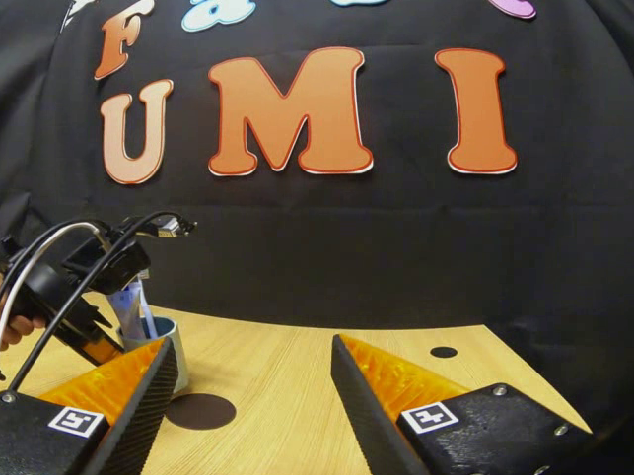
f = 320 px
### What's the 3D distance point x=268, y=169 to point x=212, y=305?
Estimated: 14.5 inches.

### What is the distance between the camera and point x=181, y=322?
Looks like 24.4 inches.

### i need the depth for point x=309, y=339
Estimated at 22.8 inches.

